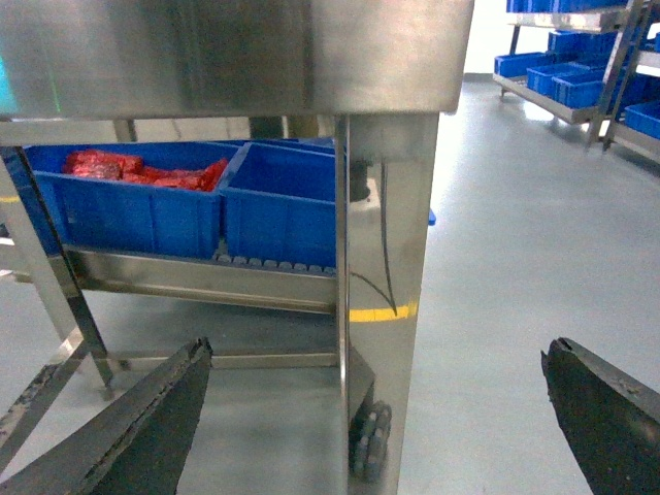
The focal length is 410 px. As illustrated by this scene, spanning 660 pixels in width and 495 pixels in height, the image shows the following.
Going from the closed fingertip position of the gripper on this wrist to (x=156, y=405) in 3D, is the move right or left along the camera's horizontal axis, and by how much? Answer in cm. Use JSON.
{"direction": "left", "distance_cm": 4.4}

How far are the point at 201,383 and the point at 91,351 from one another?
37.30 inches

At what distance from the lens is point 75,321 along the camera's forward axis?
84.0cm

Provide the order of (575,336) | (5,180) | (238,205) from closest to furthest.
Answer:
(5,180) < (238,205) < (575,336)

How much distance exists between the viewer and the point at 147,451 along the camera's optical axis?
0.251 feet

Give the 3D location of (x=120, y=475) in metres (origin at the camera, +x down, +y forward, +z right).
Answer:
(0.037, 0.069, -0.037)

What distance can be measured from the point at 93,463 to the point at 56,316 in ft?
3.251

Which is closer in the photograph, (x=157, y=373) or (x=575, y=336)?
(x=157, y=373)

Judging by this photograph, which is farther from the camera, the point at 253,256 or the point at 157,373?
the point at 253,256

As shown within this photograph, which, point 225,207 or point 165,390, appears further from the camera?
point 225,207

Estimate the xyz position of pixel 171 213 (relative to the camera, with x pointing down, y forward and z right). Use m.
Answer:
(-0.090, 0.888, -0.357)

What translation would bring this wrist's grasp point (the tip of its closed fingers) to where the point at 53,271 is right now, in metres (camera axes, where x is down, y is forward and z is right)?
(0.008, 0.678, -0.550)

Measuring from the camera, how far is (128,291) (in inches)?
36.74

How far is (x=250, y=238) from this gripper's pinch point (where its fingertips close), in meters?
0.863

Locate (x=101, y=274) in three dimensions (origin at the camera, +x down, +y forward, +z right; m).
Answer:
(0.043, 0.913, -0.525)

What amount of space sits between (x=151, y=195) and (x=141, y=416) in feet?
2.876

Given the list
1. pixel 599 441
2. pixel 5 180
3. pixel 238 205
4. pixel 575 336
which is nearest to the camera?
pixel 599 441

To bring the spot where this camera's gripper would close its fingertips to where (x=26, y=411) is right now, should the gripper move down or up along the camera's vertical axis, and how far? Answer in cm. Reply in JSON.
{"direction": "down", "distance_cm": 24.7}

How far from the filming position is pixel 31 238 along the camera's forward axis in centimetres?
73.9

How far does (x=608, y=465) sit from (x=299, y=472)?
0.843 m

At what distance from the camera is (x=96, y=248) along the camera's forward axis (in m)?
0.894

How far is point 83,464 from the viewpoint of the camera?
2.51 inches

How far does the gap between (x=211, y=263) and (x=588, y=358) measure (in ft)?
2.896

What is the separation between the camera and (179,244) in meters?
0.933

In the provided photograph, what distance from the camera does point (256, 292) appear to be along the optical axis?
0.947m

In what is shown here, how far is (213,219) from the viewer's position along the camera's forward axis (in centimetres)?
90.2

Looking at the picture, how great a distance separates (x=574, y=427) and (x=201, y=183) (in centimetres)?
105.4
